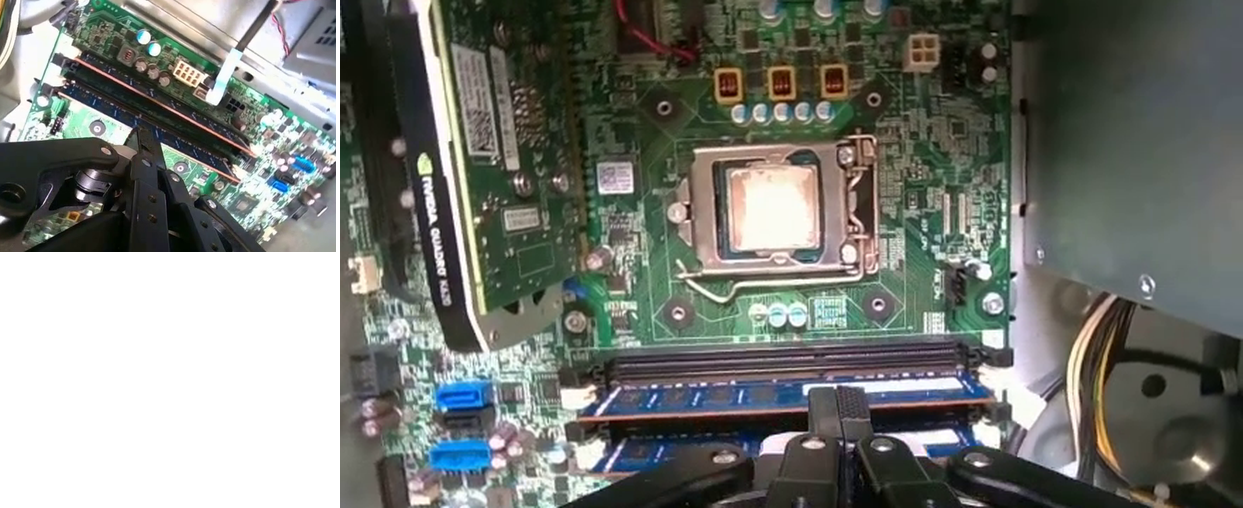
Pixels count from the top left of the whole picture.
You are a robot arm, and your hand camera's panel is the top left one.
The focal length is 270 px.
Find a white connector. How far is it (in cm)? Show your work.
Pixel: (189, 75)
Opposite edges: (174, 66), (200, 82)
Apparent span = sqrt((200 - 174)^2 + (82 - 66)^2) = 31 px
Real span ≈ 2.0 cm
Depth = focal length * real span / apparent span = 270 * 2.0 / 31 = 17.4 cm
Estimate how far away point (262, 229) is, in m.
0.256
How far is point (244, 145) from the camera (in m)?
0.189
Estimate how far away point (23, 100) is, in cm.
20.1
